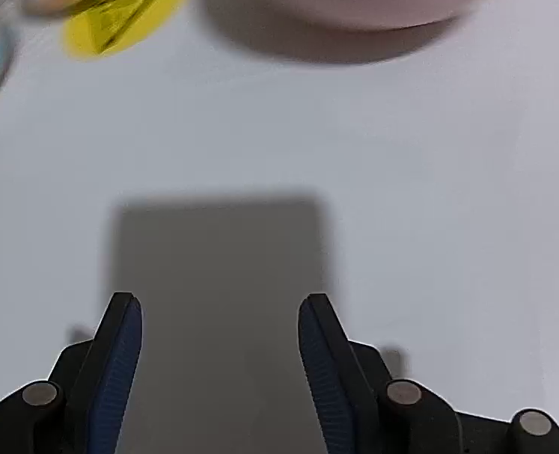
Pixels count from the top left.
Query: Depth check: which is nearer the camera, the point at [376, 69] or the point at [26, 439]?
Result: Going with the point at [26, 439].
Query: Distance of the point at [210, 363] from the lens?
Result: About 6.7 inches from the camera.
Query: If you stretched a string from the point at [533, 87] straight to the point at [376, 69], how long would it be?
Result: Close to 2.9 inches.
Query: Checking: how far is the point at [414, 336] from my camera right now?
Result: I'd estimate 6.2 inches.
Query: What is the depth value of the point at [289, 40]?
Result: About 8.5 inches.
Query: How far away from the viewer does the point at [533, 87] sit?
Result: The camera is 6.8 inches from the point at [533, 87].
